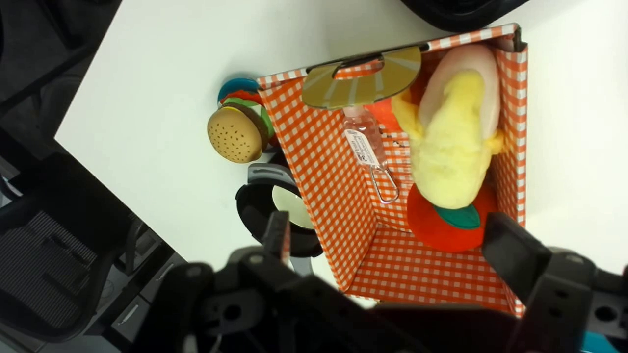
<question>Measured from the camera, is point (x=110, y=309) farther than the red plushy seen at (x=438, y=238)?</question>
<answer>Yes</answer>
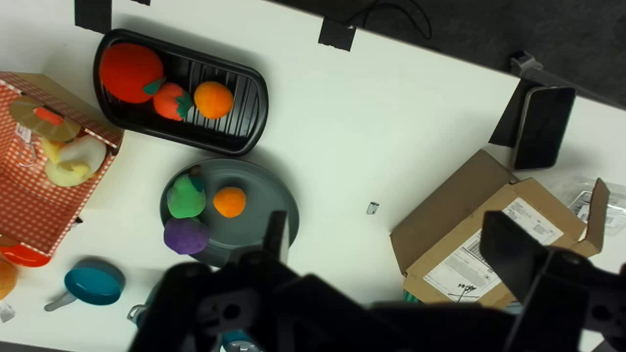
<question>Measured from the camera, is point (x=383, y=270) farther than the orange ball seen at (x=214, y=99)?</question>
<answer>Yes</answer>
